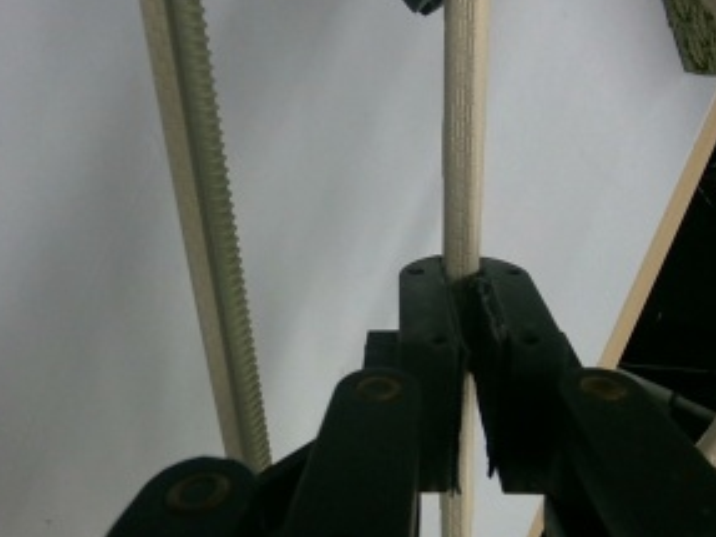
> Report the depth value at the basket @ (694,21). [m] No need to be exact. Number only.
0.32
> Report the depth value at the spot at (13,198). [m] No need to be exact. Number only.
0.15
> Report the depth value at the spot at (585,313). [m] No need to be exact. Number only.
0.37
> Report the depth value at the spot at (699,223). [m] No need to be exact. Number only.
1.66
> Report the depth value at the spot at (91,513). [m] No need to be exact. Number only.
0.18
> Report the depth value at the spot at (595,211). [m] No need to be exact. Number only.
0.34
